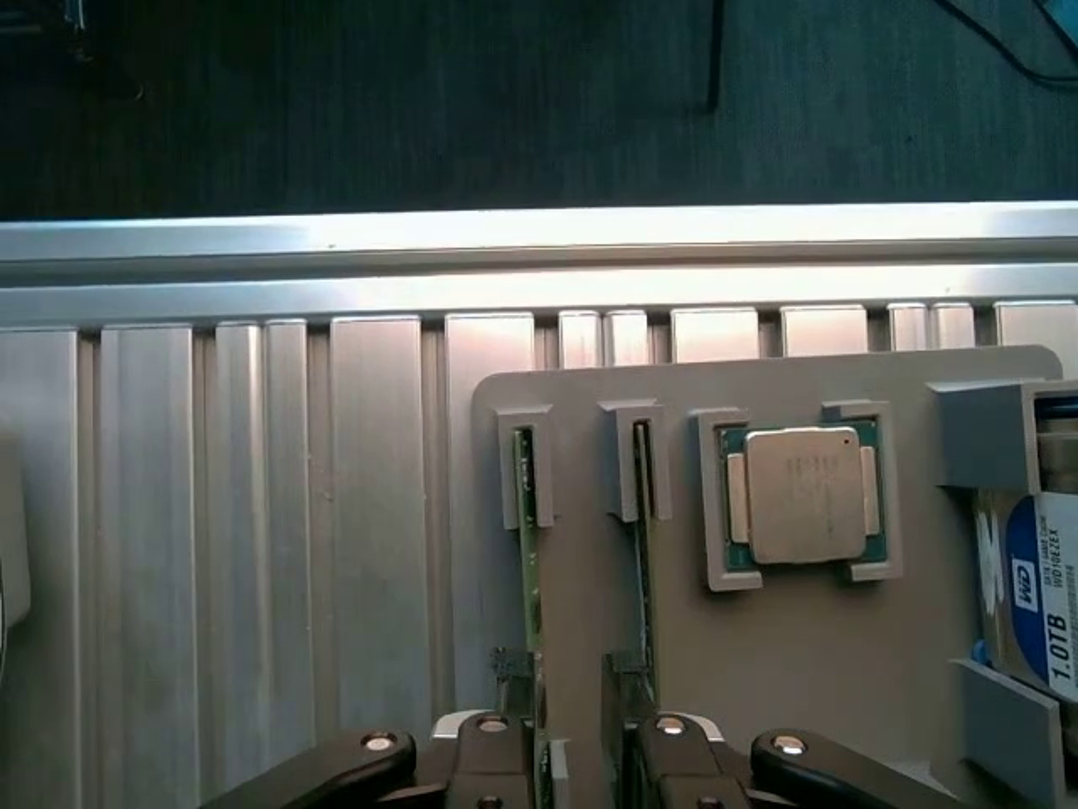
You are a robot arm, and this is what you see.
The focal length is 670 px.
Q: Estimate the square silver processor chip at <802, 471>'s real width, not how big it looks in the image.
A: 1.5 in.
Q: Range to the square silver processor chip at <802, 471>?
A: 8.4 in.
